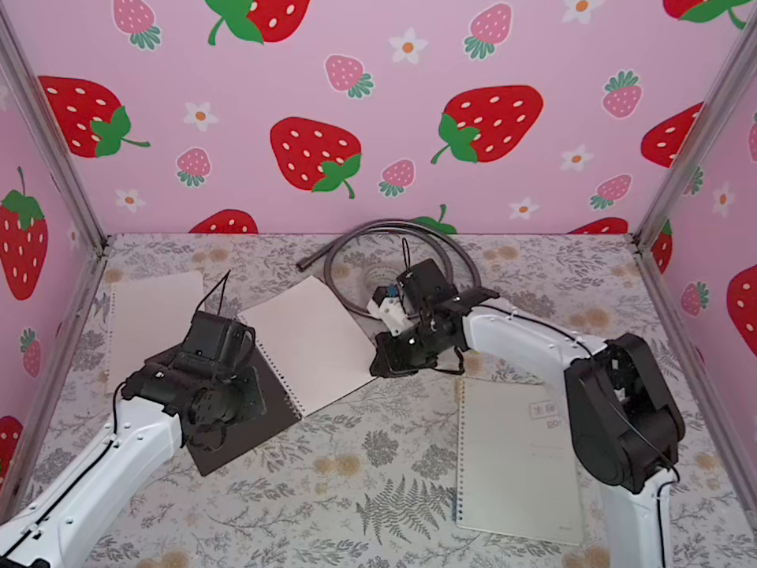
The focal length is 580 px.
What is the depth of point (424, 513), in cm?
87.1
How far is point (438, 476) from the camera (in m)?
0.91
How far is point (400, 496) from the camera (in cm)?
89.0
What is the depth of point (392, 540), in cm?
84.8
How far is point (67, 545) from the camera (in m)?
0.44
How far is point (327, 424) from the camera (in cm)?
96.7
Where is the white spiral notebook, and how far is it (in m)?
(501, 469), 1.008 m
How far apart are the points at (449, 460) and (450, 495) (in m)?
0.06
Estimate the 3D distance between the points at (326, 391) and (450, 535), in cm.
30.3
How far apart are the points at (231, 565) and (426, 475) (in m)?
0.32
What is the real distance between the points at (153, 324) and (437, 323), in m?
0.60
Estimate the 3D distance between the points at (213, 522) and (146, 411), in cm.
38.9
